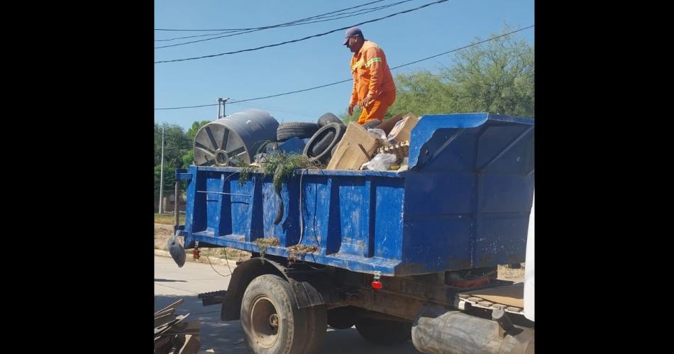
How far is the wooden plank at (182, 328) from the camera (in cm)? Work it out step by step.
Opposite edges: (168, 329), (200, 331)
Physical size: about 28.3 cm
Apparent size = sqrt((200 - 168)^2 + (331 - 329)^2) = 32 px
Focal length: about 620 px
Depth = focal length * physical size / apparent size = 620 * 28.3 / 32 = 548.3 cm
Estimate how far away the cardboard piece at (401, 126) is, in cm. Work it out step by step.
Opposite edges: (409, 113), (396, 143)
Physical size: about 31.0 cm
Apparent size = sqrt((409 - 396)^2 + (143 - 113)^2) = 33 px
Depth = focal length * physical size / apparent size = 620 * 31.0 / 33 = 582.4 cm
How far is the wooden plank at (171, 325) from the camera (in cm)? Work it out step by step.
Opposite edges: (153, 333), (190, 314)
Physical size: about 35.8 cm
Apparent size = sqrt((190 - 153)^2 + (333 - 314)^2) = 42 px
Depth = focal length * physical size / apparent size = 620 * 35.8 / 42 = 528.5 cm
